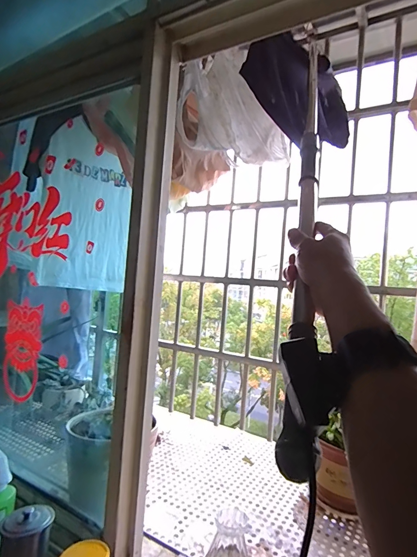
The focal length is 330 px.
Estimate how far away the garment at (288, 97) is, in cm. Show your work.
Opposite edges: (265, 38), (338, 148)
Real size ≈ 34.8 cm
Apparent size = √((338 - 265)² + (148 - 38)²) = 132 px
Depth = focal length · real size / apparent size = 330 · 34.8 / 132 = 87.0 cm
